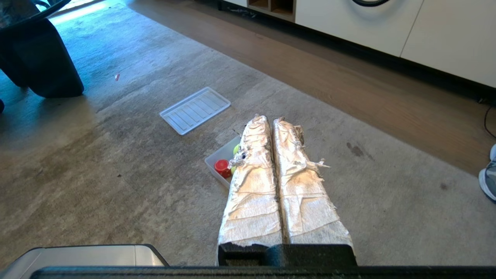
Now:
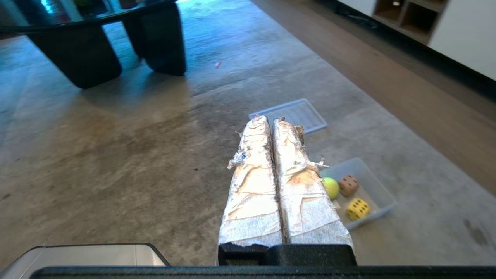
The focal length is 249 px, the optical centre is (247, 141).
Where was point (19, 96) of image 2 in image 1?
out of view
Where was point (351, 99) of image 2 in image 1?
[247, 78]
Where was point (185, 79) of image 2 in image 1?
[85, 97]
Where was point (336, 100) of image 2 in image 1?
[235, 81]
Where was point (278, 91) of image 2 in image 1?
[182, 86]
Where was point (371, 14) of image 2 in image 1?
[246, 5]
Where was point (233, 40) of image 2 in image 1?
[127, 50]
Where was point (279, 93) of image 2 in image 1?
[183, 88]
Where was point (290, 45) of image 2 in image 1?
[184, 44]
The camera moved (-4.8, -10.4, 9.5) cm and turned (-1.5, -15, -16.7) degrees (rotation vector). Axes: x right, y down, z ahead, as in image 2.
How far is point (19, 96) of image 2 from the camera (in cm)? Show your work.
Match in image 1: out of view, so can't triangulate
Depth by eye ~ 128.6 cm
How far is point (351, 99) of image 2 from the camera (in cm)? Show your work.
Match in image 1: (247, 78)
Lens distortion: small
Without the rotation = (247, 78) rotated by (1.5, 15, 16.7) degrees = (333, 81)
Shift in x = 333 - 351 = -18 px
Pixels from centre = 333 - 247 = 86 px
Depth = (focal length * move right - pixels from centre * move ahead) / shift = (249 * (-4.8) - 86 * 9.5) / (-18) = (-1195.2 - 817) / (-18) = -2012.2 / (-18) = 111.8 cm
